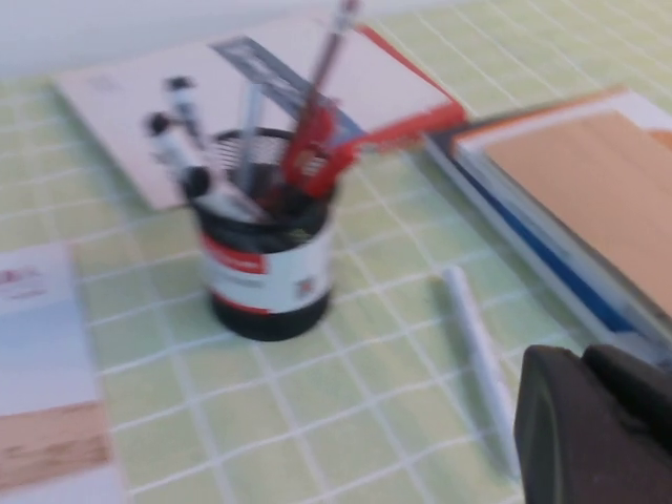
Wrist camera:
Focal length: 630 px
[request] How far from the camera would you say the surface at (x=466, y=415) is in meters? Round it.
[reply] The range from the camera to the surface at (x=466, y=415) is 0.37 m.
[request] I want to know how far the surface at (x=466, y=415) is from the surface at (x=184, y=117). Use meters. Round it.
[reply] The distance of the surface at (x=466, y=415) from the surface at (x=184, y=117) is about 0.23 m.
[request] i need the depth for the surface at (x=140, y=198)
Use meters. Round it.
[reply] The camera sees the surface at (x=140, y=198) at a depth of 0.49 m.
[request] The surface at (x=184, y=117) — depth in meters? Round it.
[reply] The surface at (x=184, y=117) lies at roughly 0.35 m from the camera.
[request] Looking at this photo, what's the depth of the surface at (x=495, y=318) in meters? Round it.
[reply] The camera is separated from the surface at (x=495, y=318) by 0.42 m.
